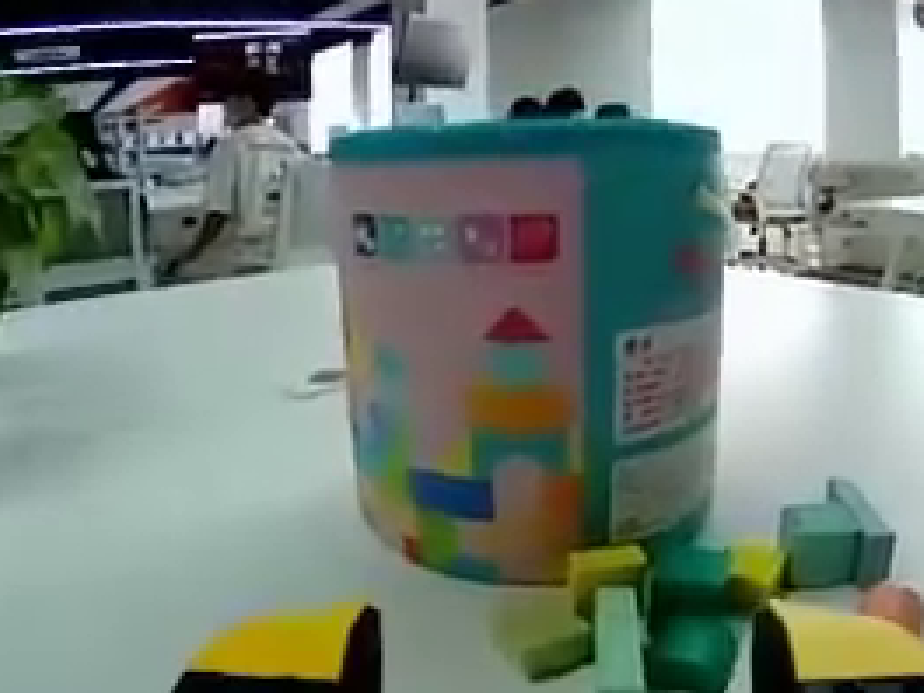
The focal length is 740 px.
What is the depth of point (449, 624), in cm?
28.8
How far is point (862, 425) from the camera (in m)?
0.493
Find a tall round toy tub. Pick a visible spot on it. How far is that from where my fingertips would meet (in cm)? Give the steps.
Where the fingertips would meet: pixel (532, 577), depth ≈ 12.4 cm
Tall round toy tub: pixel (526, 264), depth ≈ 28.9 cm
Ahead = object depth - fingertip depth = 28.9 - 12.4 = 16.5 cm
Right of the fingertips ≈ -0.5 cm
Down from the fingertips ≈ -6.2 cm
Straight-line distance = √(ahead² + right² + down²) = √(16.5² + (-0.5)² + (-6.2)²) = 17.6 cm
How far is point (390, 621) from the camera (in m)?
0.291
